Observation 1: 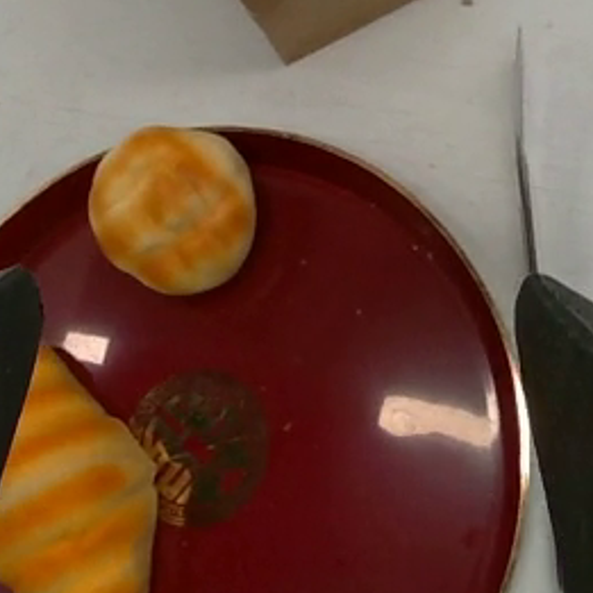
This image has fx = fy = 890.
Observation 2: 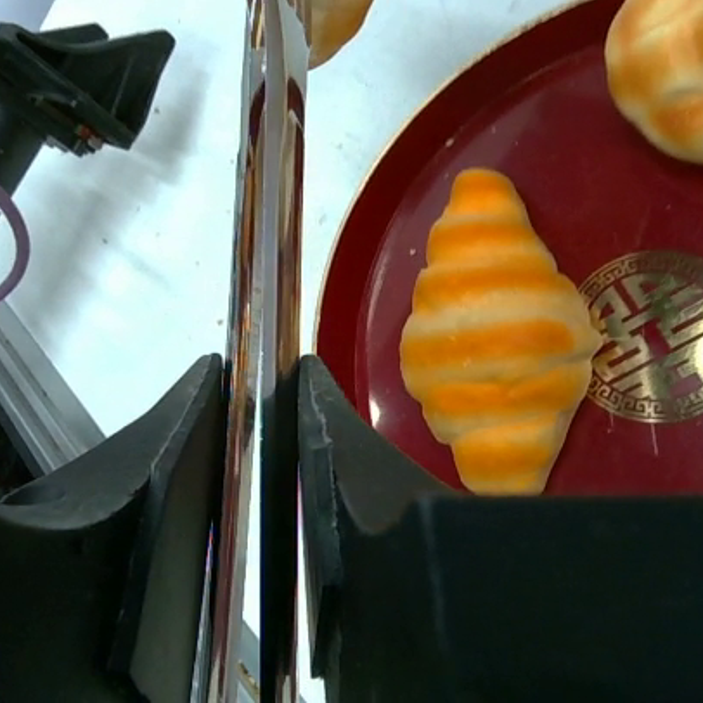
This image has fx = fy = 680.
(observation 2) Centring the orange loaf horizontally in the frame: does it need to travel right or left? left
